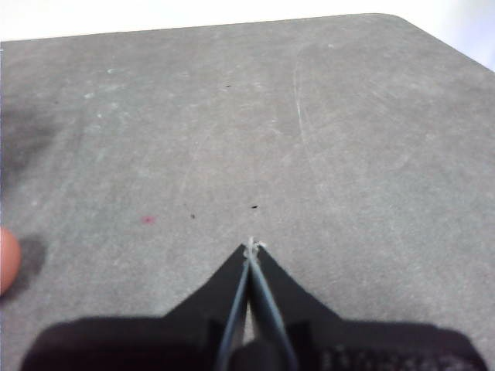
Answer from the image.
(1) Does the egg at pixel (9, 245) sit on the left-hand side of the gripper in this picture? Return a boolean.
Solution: true
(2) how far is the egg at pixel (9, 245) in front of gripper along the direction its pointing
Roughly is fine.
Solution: approx. 9 cm
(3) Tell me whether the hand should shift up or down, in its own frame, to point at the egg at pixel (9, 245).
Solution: down
